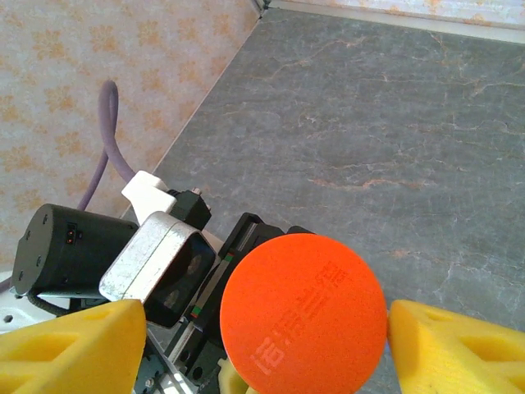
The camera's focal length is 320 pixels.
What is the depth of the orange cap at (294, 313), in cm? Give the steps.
Actual size ≈ 4.7 cm
Opposite edges: (220, 313), (386, 313)
Size in pixels = 386 − 220 = 166 px
Distance = focal length × actual size ÷ size in pixels = 320 × 4.7 ÷ 166 = 9.1 cm
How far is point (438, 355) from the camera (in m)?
0.068
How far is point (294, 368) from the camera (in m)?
0.084
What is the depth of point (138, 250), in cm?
13.3
